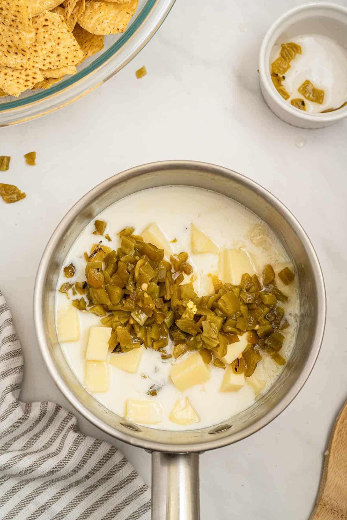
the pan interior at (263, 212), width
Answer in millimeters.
186 millimeters.
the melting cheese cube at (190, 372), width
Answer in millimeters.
25 millimeters.
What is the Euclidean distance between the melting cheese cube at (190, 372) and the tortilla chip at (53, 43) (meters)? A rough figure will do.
0.23 meters.
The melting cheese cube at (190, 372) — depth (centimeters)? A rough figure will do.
43 centimeters.
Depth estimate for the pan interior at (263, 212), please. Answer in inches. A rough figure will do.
17 inches.
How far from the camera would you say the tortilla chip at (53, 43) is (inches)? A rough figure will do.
17 inches.
